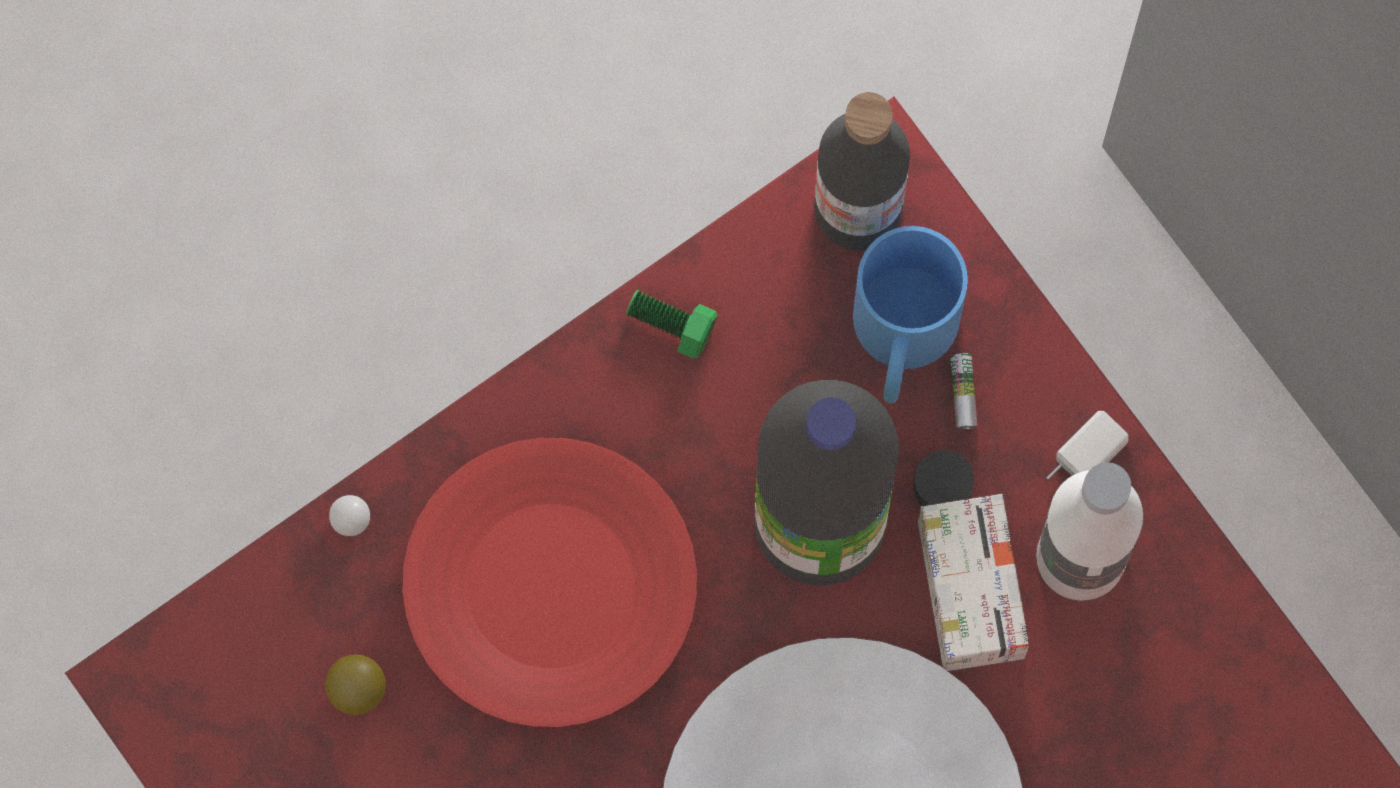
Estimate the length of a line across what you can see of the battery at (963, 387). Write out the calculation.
Physical size ≈ 5.2 cm
Edges: (960, 354), (967, 430)
Apparent size = √((967 − 960)² + (430 − 354)²) = 76 px
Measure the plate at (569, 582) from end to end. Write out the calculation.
Physical size ≈ 19.5 cm
Edges: (403, 582), (696, 582)
Apparent size = 696 − 403 = 293 px
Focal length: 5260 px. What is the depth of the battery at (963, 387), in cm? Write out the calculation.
Distance from the camera = focal length × physical size ÷ apparent size = 5260 × 5.2 ÷ 76 = 359.9 cm
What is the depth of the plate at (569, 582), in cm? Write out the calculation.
Distance from the camera = focal length × physical size ÷ apparent size = 5260 × 19.5 ÷ 293 = 350.1 cm
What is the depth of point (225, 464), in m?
4.232
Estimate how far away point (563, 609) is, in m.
3.509
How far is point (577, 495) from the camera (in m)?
3.522
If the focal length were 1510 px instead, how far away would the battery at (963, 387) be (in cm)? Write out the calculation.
Distance from the camera = focal length × physical size ÷ apparent size = 1510 × 5.2 ÷ 76 = 103.3 cm
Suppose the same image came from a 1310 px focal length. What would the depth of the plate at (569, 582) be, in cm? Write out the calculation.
Distance from the camera = focal length × physical size ÷ apparent size = 1310 × 19.5 ÷ 293 = 87.2 cm
